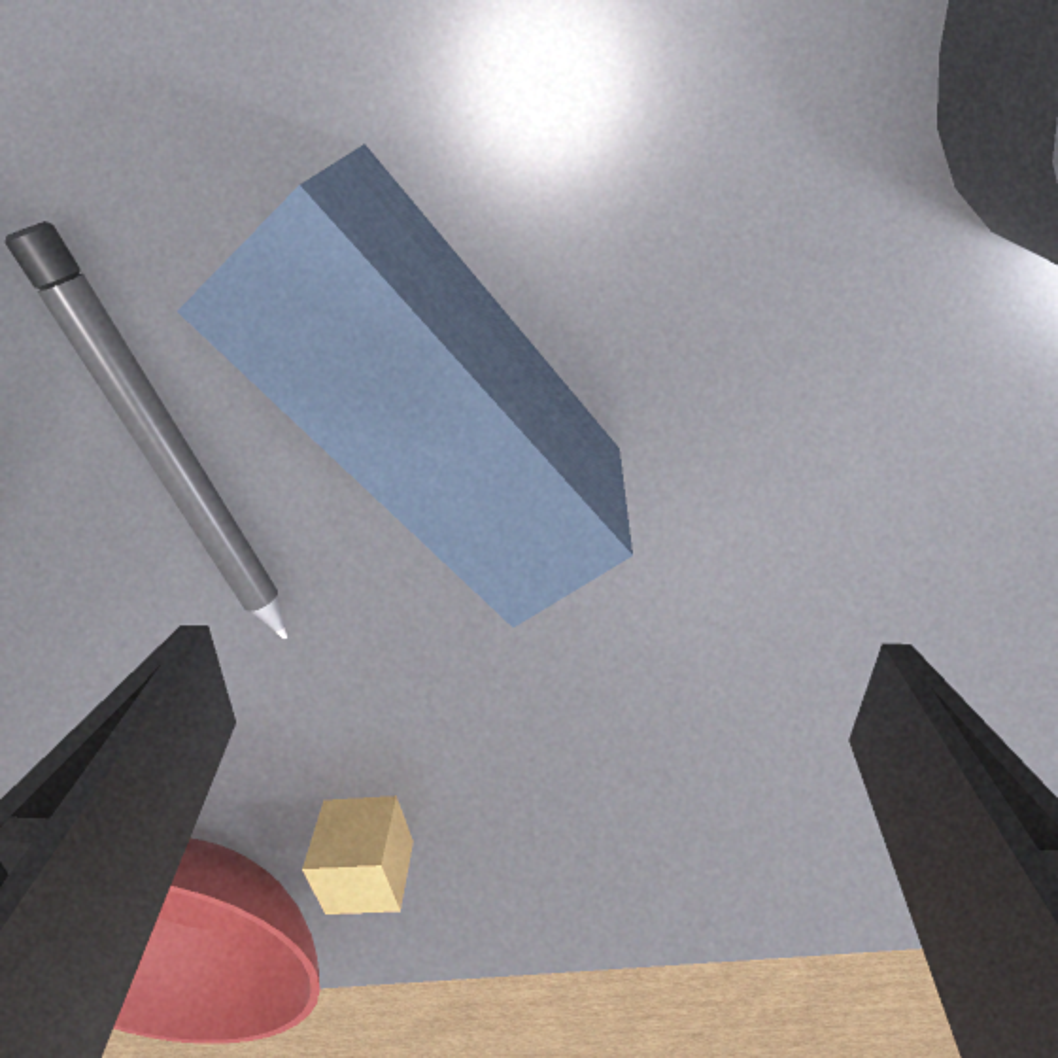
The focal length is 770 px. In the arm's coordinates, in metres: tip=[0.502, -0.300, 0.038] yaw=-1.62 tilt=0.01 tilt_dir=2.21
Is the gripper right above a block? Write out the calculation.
Block: pixel (420, 388)
Spot straight below the gripper: (552, 367)
Offset right in the image ≈ -0.021 m
Offset up in the image ≈ 0.013 m, ignoring height (the point only appears below the landing spot because of the viewpoint)
Image right, in the arm's axes = (cos(yaw), sin(yaw)) = (cos(-1.62), sin(-1.62)) = (-0.049, -0.999)
Image up, in the arm's axes = (-sin(yaw), cos(yaw)) = (0.999, -0.049)
Move = offset right × image right + offset up × image up = -0.021 × (-0.049, -0.999) + 0.013 × (0.999, -0.049) = (0.014, 0.020) m
Target = tip + move = (0.502, -0.300) + (0.014, 0.020) = (0.516, -0.280) m
Distance to move = √(0.014² + 0.020²) = 0.024 m
Lined up (within 0.02 m)? 0.024 ≥ 0.02, so no
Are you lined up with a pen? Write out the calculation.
Pen: pixel (142, 414)
Spot straight below the gripper: (552, 367)
Offset right in the image ≈ -0.090 m
Offset up in the image ≈ -0.009 m
Image right, in the arm's axes = (cos(yaw), sin(yaw)) = (cos(-1.62), sin(-1.62)) = (-0.049, -0.999)
Image up, in the arm's axes = (-sin(yaw), cos(yaw)) = (0.999, -0.049)
Move = offset right × image right + offset up × image up = -0.090 × (-0.049, -0.999) + (-0.009) × (0.999, -0.049) = (-0.005, 0.090) m
Target = tip + move = (0.502, -0.300) + (-0.005, 0.090) = (0.497, -0.210) m
Distance to move = √((-0.005)² + 0.090²) = 0.090 m
Lined up (within 0.02 m)? 0.090 ≥ 0.02, so no
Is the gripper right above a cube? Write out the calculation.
Cube: pixel (359, 856)
Spot straight below the gripper: (552, 367)
Offset right in the image ≈ -0.056 m
Offset up in the image ≈ -0.152 m
Image right, in the arm's axes = (cos(yaw), sin(yaw)) = (cos(-1.62), sin(-1.62)) = (-0.049, -0.999)
Image up, in the arm's axes = (-sin(yaw), cos(yaw)) = (0.999, -0.049)
Move = offset right × image right + offset up × image up = -0.056 × (-0.049, -0.999) + (-0.152) × (0.999, -0.049) = (-0.149, 0.063) m
Target = tip + move = (0.502, -0.300) + (-0.149, 0.063) = (0.353, -0.237) m
Distance to move = √((-0.149)² + 0.063²) = 0.162 m
Lined up (within 0.02 m)? 0.162 ≥ 0.02, so no
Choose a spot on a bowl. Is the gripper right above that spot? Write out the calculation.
Bowl: pixel (223, 956)
Spot straight below the gripper: (552, 367)
Offset right in the image ≈ -0.121 m
Offset up in the image ≈ -0.240 m
Image right, in the arm's axes = (cos(yaw), sin(yaw)) = (cos(-1.62), sin(-1.62)) = (-0.049, -0.999)
Image up, in the arm's axes = (-sin(yaw), cos(yaw)) = (0.999, -0.049)
Move = offset right × image right + offset up × image up = -0.121 × (-0.049, -0.999) + (-0.240) × (0.999, -0.049) = (-0.234, 0.133) m
Target = tip + move = (0.502, -0.300) + (-0.234, 0.133) = (0.268, -0.167) m
Distance to move = √((-0.234)² + 0.133²) = 0.269 m
Lined up (within 0.02 m)? 0.269 ≥ 0.02, so no
